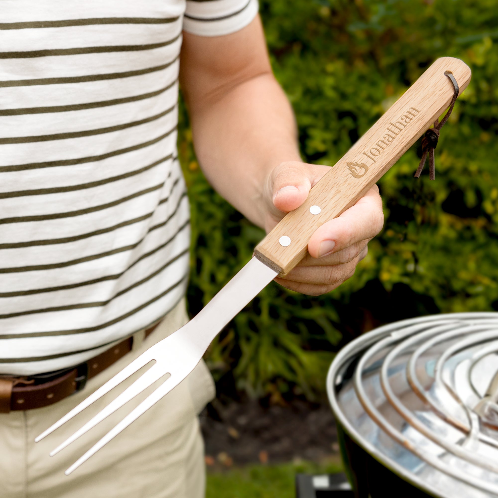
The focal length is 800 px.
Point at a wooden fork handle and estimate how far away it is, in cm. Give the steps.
Pixel: (363, 163)
Edge pixels: (265, 263), (462, 61)
Span in pixels = √((462 - 265)² + (263 - 61)²) = 282 px
Actual span ≈ 18.1 cm
Depth = focal length · actual span / span in pixels = 800 · 18.1 / 282 = 51.3 cm
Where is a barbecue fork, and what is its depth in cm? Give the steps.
Pixel: (280, 248)
Edge pixels: (67, 469), (462, 63)
Span in pixels = √((462 - 67)² + (469 - 63)²) = 566 px
Actual span ≈ 35.9 cm
Depth = focal length · actual span / span in pixels = 800 · 35.9 / 566 = 50.7 cm
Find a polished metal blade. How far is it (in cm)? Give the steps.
Pixel: (170, 357)
Edge pixels: (50, 454), (268, 267)
Span in pixels = √((268 - 50)² + (454 - 267)²) = 287 px
Actual span ≈ 17.6 cm
Depth = focal length · actual span / span in pixels = 800 · 17.6 / 287 = 49.1 cm
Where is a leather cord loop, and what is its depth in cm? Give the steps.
Pixel: (435, 134)
Edge pixels: (418, 177), (454, 76)
Span in pixels = √((454 - 418)² + (177 - 76)²) = 107 px
Actual span ≈ 7.3 cm
Depth = focal length · actual span / span in pixels = 800 · 7.3 / 107 = 54.6 cm
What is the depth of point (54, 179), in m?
0.56
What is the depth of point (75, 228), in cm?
57.6
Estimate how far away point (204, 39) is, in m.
0.66
